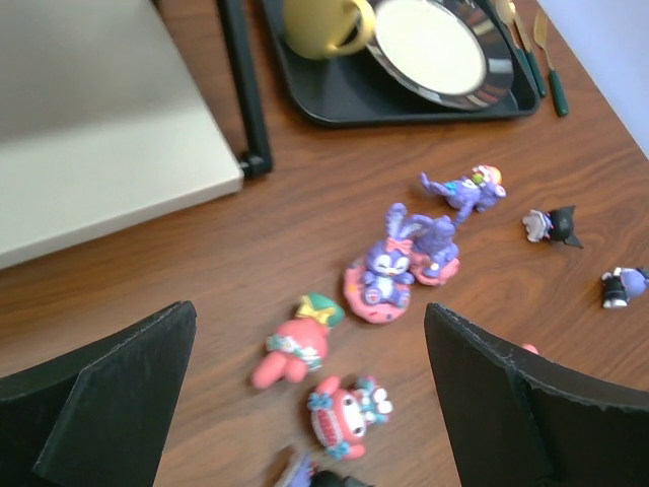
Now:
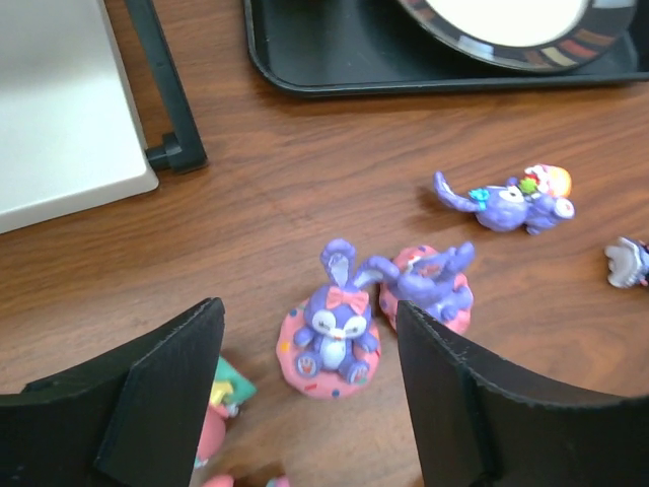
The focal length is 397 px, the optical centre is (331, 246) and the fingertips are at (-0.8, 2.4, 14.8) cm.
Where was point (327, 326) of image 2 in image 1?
[384, 266]
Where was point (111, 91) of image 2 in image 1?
[202, 119]
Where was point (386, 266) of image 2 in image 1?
[425, 218]
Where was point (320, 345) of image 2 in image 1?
[378, 282]
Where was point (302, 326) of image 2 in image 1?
[365, 271]
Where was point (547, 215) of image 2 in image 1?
[490, 196]
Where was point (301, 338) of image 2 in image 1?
[367, 278]
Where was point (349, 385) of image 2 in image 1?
[398, 308]
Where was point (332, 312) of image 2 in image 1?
[389, 255]
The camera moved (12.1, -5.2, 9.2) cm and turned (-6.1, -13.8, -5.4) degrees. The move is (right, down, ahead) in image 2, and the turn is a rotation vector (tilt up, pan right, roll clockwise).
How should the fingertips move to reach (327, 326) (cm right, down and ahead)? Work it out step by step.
Same point in image 1: (384, 266)
Lens distortion: small
Without the rotation = (384, 266) rotated by (6.1, 13.8, 5.4) degrees = (486, 233)
Parallax in x = 486 - 327 = 159 px
Pixels from centre = 486 - 331 = 155 px
Depth = (focal length * move right - pixels from centre * move ahead) / parallax = (397 * 12.1 - 155 * 9.2) / 159 = (4803.7 - 1426) / 159 = 3377.7 / 159 = 21.2 cm
Right of the camera = (x - centre x) * depth / focal length = (327 - 331) * 21.2 / 397 = -0.2 cm
Down from the camera = (y - centre y) * depth / focal length = (326 - 246) * 21.2 / 397 = 4.3 cm
From the fingertips = (right, down, depth) - fingertips = (-0.2, 4.3, 21.2) - (-0.8, 2.4, 14.8) = (0.6, 1.9, 6.4) cm
If I closed now, would that point be between the fingertips? no
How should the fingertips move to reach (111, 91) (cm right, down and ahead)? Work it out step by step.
Same point in image 1: (202, 119)
Lens distortion: small
Without the rotation = (202, 119) rotated by (6.1, 13.8, 5.4) degrees = (313, 70)
Parallax in x = 313 - 111 = 202 px
Pixels from centre = 313 - 331 = -18 px
Depth = (focal length * move right - pixels from centre * move ahead) / parallax = (397 * 12.1 - (-18) * 9.2) / 202 = (4803.7 - (-165.6)) / 202 = 4969.3 / 202 = 24.6 cm
Right of the camera ~ -13.8 cm
Down from the camera ~ -9.7 cm
From the fingertips = (right, down, depth) - fingertips = (-13.8, -9.7, 24.6) - (-0.8, 2.4, 14.8) = (-13.0, -12.1, 9.8) cm
If I closed now, would that point be between the fingertips? no
